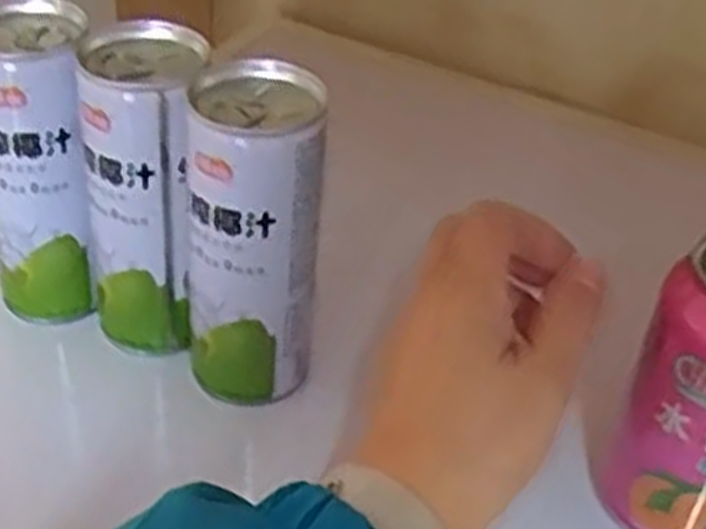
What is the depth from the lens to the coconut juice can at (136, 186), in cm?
46.4
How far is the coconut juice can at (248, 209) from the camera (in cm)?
44.3
